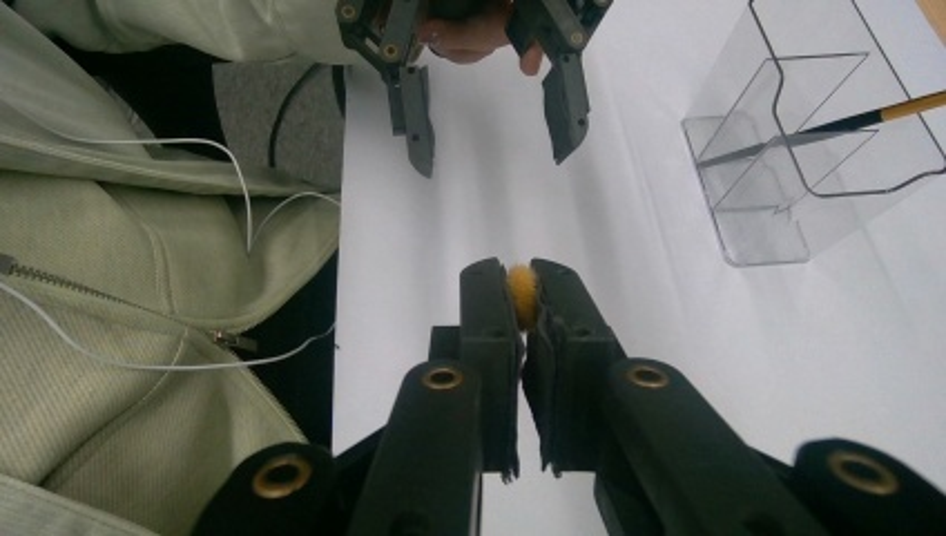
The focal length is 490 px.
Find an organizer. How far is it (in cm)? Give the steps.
Pixel: (802, 72)
Edge pixels: (733, 32), (849, 230)
Apparent span = √((849 − 733)² + (230 − 32)²) = 229 px
Real span ≈ 13.7 cm
Distance = focal length × real span ÷ apparent span = 490 × 13.7 ÷ 229 = 29.3 cm
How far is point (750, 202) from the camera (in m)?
0.290
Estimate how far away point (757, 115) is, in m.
0.278
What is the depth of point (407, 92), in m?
0.190
